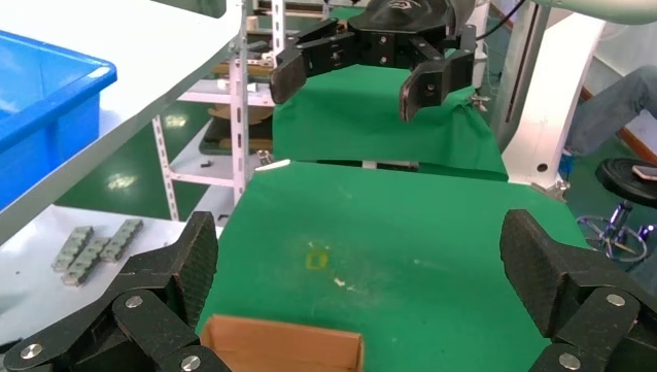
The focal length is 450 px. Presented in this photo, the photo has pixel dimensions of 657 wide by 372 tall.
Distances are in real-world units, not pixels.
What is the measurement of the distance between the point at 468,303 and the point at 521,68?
1.556 meters

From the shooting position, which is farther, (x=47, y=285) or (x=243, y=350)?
(x=47, y=285)

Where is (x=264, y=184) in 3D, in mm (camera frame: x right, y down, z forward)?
(-125, -2, 871)

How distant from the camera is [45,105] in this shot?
321 mm

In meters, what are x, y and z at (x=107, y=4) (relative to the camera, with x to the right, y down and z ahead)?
(-0.345, -0.283, 0.700)

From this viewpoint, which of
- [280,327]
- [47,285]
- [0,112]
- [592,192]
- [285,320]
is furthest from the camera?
[592,192]

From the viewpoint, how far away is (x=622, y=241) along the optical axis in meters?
2.224

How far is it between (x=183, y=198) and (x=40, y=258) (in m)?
1.456

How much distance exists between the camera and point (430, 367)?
55.1 cm

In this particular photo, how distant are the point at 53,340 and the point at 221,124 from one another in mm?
2132

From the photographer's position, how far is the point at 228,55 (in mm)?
703

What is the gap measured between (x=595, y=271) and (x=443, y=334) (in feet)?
1.672

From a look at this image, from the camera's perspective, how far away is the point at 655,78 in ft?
6.534

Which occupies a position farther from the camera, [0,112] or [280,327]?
[280,327]

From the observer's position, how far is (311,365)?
524mm

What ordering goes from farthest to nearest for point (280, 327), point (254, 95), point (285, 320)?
point (254, 95) → point (285, 320) → point (280, 327)

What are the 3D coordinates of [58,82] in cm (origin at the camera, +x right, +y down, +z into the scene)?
(-23.9, -9.1, 39.5)

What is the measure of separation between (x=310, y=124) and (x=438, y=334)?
0.983m

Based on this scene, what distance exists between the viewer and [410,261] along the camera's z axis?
712mm

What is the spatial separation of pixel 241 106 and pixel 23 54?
0.454 m

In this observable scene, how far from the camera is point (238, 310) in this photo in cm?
60.3

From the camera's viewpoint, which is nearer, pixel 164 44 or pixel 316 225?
pixel 164 44

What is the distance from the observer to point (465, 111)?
1426 millimetres
